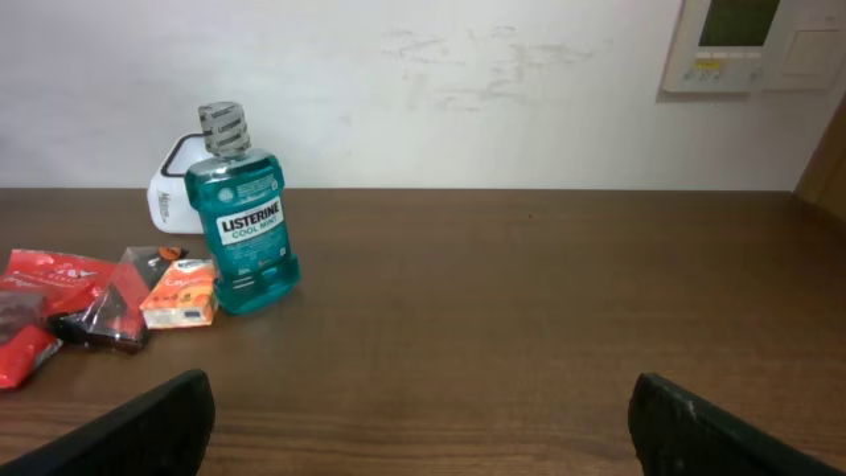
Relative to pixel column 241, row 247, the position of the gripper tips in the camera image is lower.
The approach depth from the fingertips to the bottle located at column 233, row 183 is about 10 inches.
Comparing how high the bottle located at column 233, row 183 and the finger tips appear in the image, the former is higher.
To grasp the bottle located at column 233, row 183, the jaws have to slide left.
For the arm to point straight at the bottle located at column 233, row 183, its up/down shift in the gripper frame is 1 inch down.
